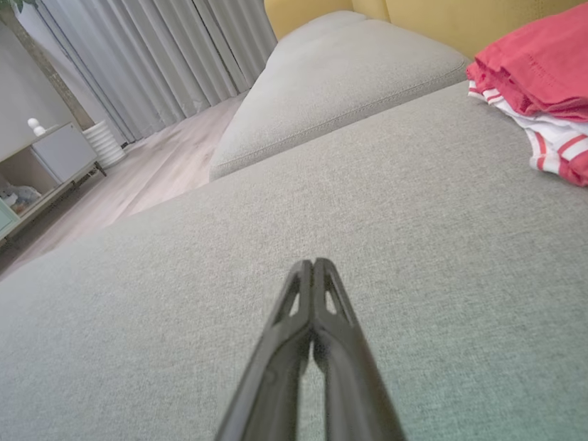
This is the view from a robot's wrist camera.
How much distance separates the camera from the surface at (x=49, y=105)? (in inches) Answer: 122.3
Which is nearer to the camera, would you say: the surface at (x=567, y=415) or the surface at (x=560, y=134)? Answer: surface at (x=567, y=415)
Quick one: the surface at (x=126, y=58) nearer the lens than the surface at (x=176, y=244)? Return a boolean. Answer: False
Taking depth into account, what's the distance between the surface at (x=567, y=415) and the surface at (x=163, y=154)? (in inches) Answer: 113.9
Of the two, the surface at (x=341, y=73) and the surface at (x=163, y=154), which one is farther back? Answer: surface at (x=163, y=154)
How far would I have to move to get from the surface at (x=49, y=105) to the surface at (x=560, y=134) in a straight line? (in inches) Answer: 149.4
